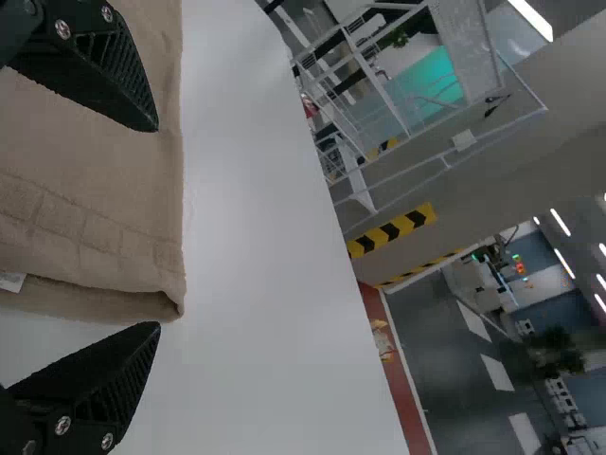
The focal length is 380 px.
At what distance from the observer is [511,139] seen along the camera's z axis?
86.58 inches

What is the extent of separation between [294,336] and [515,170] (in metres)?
2.136

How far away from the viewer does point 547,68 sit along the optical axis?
2223mm

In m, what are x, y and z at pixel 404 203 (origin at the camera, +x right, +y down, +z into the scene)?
(0.647, -0.146, 2.479)

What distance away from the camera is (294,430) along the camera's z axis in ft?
1.193

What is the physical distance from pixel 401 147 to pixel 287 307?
2407 mm

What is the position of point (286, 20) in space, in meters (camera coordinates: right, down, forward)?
(-0.310, -3.046, 5.498)

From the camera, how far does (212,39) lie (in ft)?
2.198

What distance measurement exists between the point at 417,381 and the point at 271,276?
2988 mm

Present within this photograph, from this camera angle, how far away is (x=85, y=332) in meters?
0.247

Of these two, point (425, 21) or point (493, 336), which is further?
point (493, 336)

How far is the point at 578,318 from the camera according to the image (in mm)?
11290

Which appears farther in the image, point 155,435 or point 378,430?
point 378,430

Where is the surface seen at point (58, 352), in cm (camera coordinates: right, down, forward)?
(-15.4, 7.9, 22.8)

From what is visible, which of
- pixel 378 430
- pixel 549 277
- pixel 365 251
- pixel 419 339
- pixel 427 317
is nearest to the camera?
pixel 378 430

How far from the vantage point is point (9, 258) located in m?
0.219

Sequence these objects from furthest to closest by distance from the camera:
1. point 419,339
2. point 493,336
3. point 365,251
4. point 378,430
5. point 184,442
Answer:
point 493,336
point 419,339
point 365,251
point 378,430
point 184,442

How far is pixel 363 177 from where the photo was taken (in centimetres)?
275.2

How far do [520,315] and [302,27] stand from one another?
433.99 inches

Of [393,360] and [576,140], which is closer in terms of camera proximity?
[576,140]

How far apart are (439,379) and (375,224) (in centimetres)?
197.8

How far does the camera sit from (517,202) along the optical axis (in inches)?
96.96

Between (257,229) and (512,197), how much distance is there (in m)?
2.360
